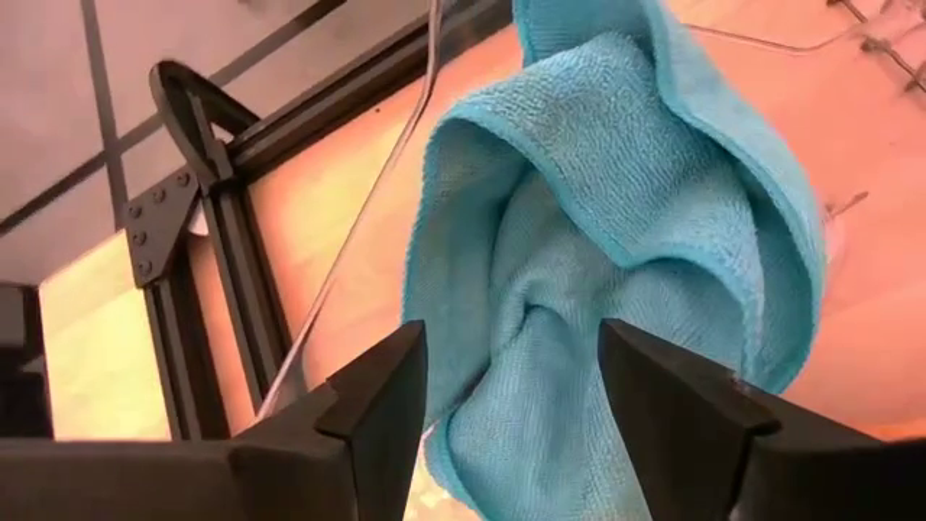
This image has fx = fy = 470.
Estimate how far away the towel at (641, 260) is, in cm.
14.9
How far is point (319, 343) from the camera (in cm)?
26.3
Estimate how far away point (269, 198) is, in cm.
29.9
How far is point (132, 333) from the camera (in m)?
0.305
